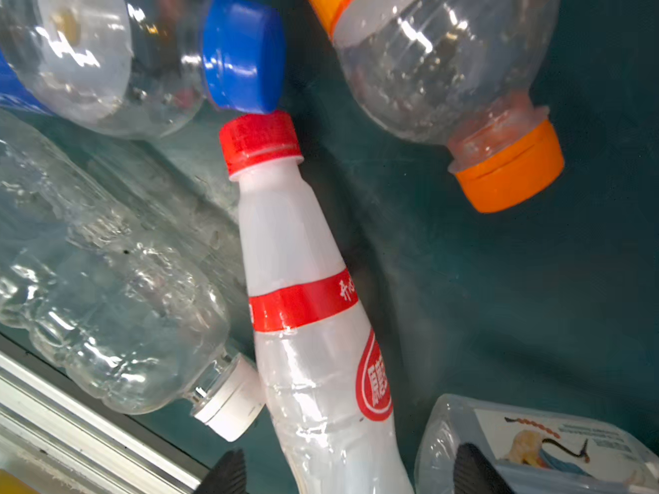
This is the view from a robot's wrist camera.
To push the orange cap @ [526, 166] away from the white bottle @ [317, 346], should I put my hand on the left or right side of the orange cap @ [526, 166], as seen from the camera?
left

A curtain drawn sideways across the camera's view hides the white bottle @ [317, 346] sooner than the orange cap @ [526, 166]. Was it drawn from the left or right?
left

